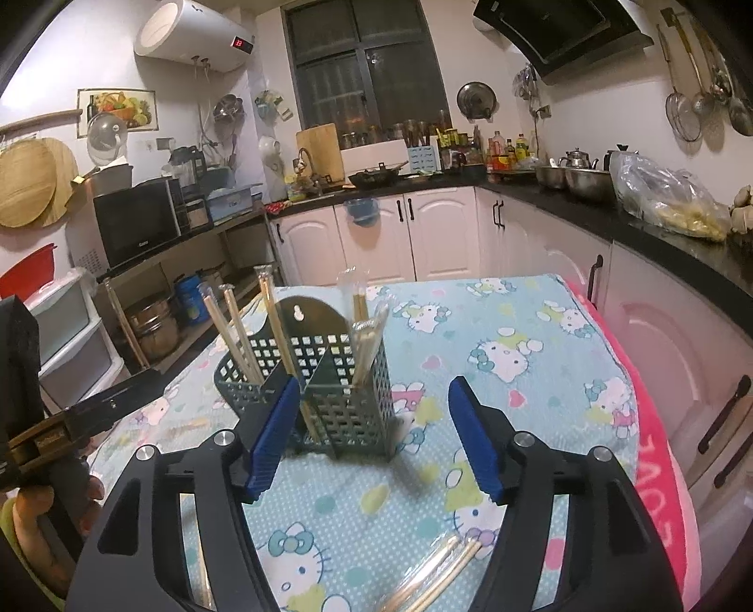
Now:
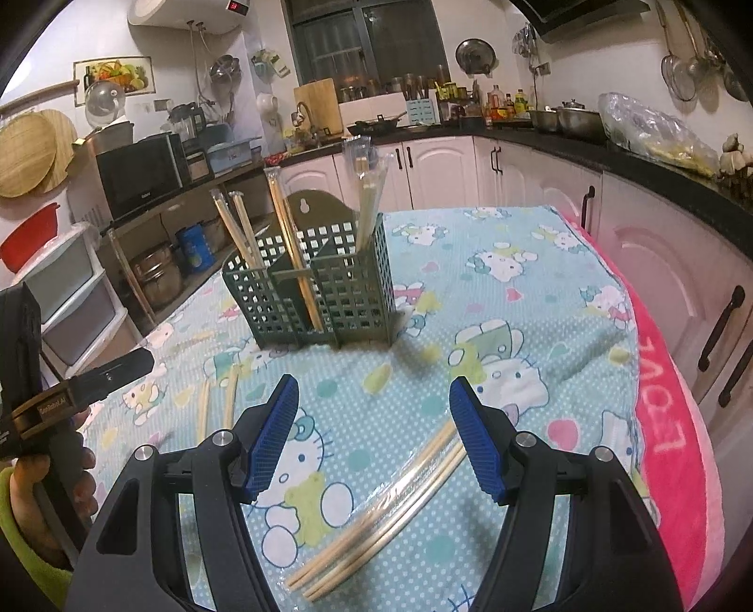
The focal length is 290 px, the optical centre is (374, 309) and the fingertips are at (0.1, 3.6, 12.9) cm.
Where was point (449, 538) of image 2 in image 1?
out of view
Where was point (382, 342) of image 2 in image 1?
[380, 456]
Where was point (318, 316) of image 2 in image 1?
[315, 431]
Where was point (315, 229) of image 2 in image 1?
[310, 338]
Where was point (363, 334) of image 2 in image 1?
[361, 449]
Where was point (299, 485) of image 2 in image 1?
[300, 594]
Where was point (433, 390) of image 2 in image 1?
[429, 512]
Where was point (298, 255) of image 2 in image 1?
[293, 366]
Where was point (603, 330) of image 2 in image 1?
[604, 441]
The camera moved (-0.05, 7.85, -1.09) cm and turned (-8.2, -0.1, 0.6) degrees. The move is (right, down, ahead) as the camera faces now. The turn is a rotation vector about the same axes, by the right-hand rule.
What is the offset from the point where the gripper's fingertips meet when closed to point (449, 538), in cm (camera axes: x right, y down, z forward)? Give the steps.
Match in image 1: out of view, so can't triangulate
Depth by eye ≈ 13.6 cm
Right of the camera ≈ 4.8 cm
Down from the camera ≈ 14.5 cm
From the fingertips = (right, down, depth) - fingertips = (4.8, 14.5, 13.6) - (0.1, 3.6, 12.9) = (4.7, 10.9, 0.7) cm
Between the fingers? no
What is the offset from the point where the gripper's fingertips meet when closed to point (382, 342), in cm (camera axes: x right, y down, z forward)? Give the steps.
Match in image 1: (380, 456)
Lens distortion: too large to triangulate
Depth by eye ≈ 30.4 cm
Right of the camera = (x - centre x) × depth / focal length = (382 - 374) × 30.4 / 290 = 0.8 cm
Down from the camera = (y - centre y) × depth / focal length = (342 - 309) × 30.4 / 290 = 3.5 cm
From the fingertips = (right, down, depth) - fingertips = (0.8, 3.5, 30.4) - (0.1, 3.6, 12.9) = (0.7, -0.1, 17.5) cm
Between the fingers? no
